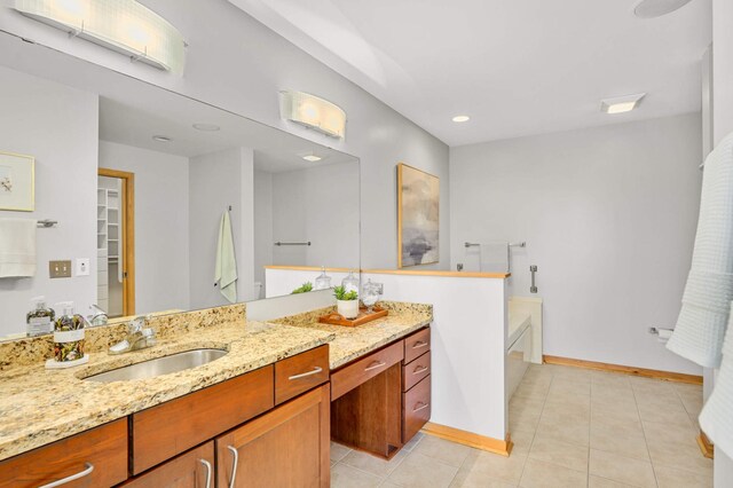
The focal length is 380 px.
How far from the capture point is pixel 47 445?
77 centimetres

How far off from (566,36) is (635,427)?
2.57m

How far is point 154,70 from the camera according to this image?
1.51 meters

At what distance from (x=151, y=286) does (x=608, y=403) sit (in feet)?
10.8

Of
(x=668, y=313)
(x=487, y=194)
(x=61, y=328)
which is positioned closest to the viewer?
(x=61, y=328)

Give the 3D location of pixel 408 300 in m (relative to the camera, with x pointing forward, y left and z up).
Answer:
(2.61, -0.29, -0.39)

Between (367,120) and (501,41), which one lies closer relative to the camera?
(501,41)

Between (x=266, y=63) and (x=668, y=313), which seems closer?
(x=266, y=63)

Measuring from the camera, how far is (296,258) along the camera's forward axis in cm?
232

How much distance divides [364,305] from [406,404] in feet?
2.30

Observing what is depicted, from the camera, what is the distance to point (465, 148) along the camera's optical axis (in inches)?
173

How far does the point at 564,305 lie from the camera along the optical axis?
3914 mm

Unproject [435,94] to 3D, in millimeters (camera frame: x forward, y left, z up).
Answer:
(2953, -538, 1161)

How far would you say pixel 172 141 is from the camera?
160 cm

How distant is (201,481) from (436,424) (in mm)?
1823

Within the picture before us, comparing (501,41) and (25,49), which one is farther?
(501,41)

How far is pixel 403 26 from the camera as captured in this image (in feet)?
6.87

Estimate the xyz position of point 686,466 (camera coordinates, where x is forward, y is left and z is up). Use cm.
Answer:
(215, -181, -126)

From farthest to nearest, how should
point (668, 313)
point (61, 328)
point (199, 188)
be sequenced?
point (668, 313)
point (199, 188)
point (61, 328)

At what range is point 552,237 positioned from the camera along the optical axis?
396cm

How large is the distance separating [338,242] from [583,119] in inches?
105

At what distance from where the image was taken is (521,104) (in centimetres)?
319

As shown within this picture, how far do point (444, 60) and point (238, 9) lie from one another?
128cm
